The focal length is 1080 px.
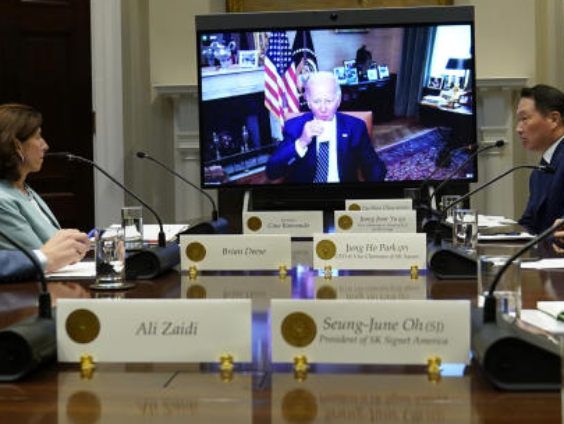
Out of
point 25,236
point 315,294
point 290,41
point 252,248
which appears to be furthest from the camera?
point 290,41

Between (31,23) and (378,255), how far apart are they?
16.0ft

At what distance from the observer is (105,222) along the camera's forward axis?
292 inches

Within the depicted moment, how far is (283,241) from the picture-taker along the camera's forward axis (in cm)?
278

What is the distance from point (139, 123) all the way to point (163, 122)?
163 mm

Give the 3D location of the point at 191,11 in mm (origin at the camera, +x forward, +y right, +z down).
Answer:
(7355, -620, -1368)

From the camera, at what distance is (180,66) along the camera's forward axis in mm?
7379

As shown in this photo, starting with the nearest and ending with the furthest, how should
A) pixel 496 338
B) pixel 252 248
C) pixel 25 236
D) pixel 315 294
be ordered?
pixel 496 338 < pixel 315 294 < pixel 252 248 < pixel 25 236

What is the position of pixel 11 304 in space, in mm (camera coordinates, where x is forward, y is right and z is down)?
(2290, -577, 198)

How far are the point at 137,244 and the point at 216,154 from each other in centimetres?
385

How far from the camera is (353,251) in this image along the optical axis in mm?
2837

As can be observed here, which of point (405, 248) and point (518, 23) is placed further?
point (518, 23)

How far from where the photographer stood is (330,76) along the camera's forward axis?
6781 millimetres

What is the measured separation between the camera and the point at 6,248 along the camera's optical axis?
3474 mm

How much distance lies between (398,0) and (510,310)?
5.64m

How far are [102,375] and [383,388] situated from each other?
0.40m

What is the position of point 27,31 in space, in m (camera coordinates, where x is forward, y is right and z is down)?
(7.11, -1.69, -1.20)

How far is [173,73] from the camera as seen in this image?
290 inches

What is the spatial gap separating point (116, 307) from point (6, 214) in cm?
229

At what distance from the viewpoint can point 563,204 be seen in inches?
196

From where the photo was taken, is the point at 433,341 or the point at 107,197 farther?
the point at 107,197

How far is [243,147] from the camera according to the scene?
6.84 m

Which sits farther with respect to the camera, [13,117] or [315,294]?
[13,117]
